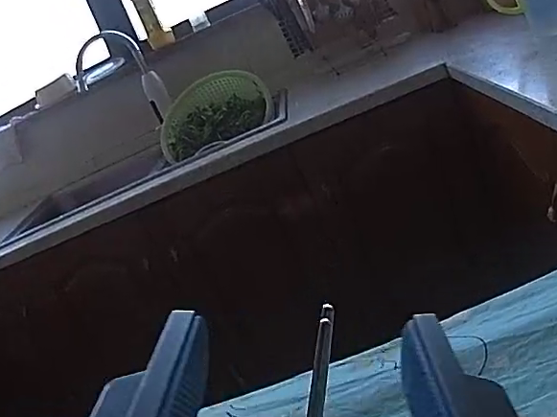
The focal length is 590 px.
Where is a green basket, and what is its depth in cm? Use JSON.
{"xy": [232, 94], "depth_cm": 147.9}
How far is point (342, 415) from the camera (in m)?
0.398
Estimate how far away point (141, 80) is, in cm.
163.3
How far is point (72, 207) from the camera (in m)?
1.545
